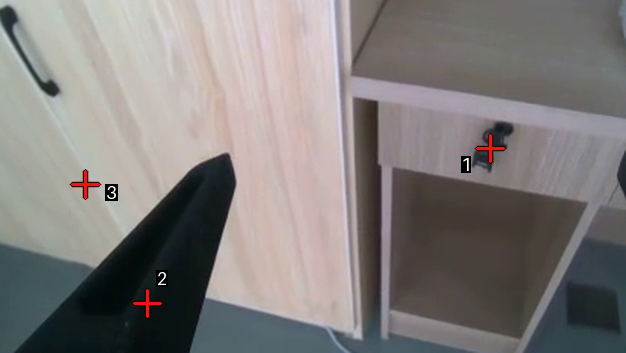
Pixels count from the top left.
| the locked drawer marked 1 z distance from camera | 530 mm |
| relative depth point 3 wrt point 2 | 750 mm |
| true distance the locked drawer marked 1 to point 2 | 499 mm |
